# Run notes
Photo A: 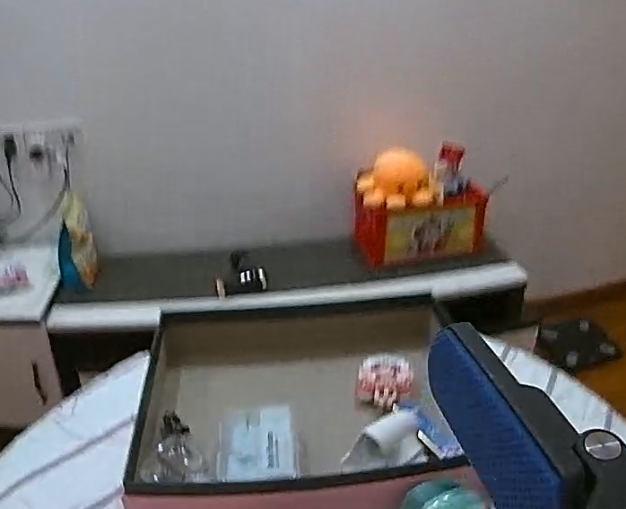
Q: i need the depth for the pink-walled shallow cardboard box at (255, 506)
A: 0.35 meters.
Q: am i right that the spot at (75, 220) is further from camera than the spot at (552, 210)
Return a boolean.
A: False
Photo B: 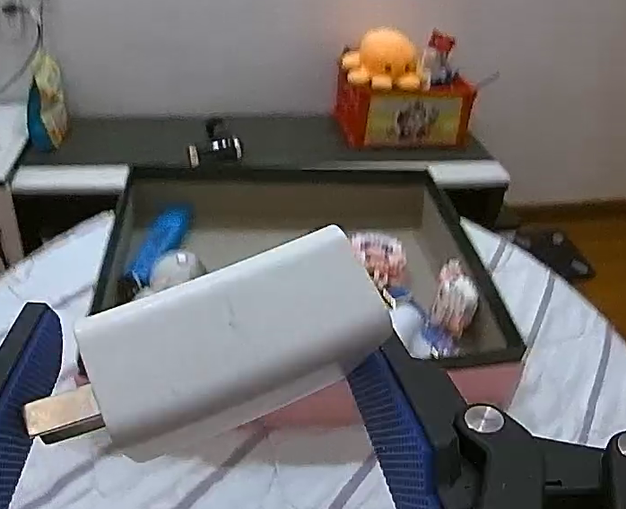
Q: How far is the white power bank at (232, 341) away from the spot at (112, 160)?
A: 1.21 meters.
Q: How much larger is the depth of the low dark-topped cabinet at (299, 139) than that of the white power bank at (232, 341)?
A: 1.27 meters.
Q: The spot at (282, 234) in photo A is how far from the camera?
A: 1.57 meters.
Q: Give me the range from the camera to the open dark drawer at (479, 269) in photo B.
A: 0.41 meters.
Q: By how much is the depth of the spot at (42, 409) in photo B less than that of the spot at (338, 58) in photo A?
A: 1.32 meters.
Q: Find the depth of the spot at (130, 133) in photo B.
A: 1.31 meters.
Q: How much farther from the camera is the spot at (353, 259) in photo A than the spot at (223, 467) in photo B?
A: 1.15 meters.
